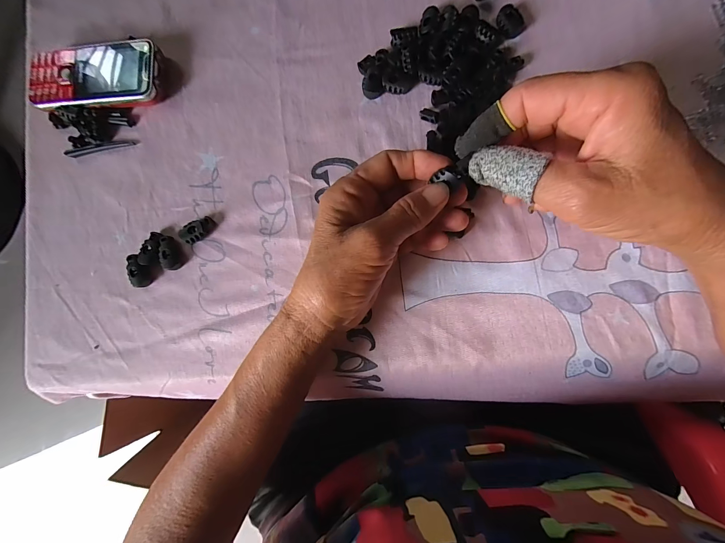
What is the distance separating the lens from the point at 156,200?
0.900 ft

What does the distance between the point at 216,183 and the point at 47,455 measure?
1.353m

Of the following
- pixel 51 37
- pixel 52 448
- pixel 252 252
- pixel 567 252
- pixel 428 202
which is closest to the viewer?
pixel 428 202

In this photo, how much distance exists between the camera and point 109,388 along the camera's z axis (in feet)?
0.875

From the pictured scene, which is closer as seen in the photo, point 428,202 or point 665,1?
point 428,202

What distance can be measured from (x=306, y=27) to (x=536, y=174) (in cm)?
24.0

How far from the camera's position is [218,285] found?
0.262 meters

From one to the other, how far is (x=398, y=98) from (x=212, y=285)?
0.218m

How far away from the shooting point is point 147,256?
0.863ft

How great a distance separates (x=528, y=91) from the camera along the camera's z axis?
160 millimetres

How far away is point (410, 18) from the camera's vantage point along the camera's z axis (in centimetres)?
25.8

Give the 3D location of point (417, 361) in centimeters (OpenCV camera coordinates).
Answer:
(4.2, 6.8, 23.7)

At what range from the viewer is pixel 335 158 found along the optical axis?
25.8 cm

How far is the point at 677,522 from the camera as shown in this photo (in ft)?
0.549

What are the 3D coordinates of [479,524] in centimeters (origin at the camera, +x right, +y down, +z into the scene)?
(6.4, 13.9, 17.1)

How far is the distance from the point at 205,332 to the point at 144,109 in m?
0.207

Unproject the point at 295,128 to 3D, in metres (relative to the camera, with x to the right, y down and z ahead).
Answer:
(-0.057, -0.121, 0.264)

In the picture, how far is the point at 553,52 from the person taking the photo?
0.797ft

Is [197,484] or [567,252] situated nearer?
[197,484]

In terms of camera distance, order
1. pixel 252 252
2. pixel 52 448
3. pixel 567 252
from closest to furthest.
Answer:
pixel 567 252 → pixel 252 252 → pixel 52 448

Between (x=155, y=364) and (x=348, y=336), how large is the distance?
6.50 inches

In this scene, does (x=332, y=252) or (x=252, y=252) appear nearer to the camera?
(x=332, y=252)

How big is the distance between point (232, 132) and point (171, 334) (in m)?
0.181
